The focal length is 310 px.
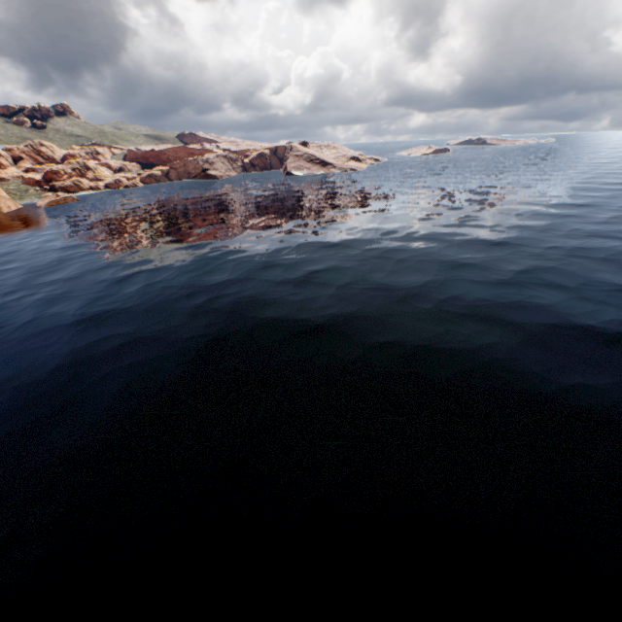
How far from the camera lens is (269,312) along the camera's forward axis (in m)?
25.7

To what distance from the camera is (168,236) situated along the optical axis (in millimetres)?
48500

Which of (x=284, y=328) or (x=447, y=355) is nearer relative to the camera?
(x=447, y=355)

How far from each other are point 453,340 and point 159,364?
1956 centimetres

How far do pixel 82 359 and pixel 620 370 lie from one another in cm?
3356

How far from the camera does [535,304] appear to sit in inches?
963

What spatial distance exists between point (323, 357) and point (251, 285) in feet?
44.8

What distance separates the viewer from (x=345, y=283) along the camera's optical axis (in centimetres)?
2992

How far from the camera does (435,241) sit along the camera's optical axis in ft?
129

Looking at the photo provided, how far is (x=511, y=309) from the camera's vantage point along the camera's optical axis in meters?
24.0

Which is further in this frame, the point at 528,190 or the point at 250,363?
the point at 528,190

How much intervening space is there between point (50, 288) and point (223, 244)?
778 inches

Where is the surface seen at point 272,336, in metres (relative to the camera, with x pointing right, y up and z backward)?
(-2.79, -1.87, -22.58)

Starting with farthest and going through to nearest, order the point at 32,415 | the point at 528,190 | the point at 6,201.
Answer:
the point at 6,201 > the point at 528,190 > the point at 32,415

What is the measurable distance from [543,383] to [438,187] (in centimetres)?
6976

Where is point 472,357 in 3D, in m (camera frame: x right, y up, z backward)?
(10.06, -2.87, -19.34)

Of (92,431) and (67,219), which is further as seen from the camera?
(67,219)

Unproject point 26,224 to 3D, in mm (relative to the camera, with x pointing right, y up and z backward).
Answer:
(-57872, 17708, -63312)

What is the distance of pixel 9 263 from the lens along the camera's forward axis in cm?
4094

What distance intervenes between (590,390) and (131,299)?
34.6 metres

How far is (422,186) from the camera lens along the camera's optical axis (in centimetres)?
7800

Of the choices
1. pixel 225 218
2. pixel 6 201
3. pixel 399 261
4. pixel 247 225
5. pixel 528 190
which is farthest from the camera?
pixel 6 201

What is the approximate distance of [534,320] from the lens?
74.1 ft
